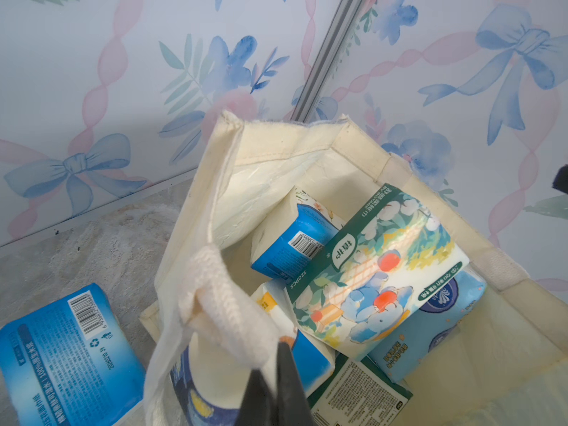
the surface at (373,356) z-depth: 25.2 cm
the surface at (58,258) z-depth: 30.9 cm
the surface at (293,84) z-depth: 55.9 cm
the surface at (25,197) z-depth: 29.0 cm
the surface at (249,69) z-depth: 43.1 cm
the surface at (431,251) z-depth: 19.3 cm
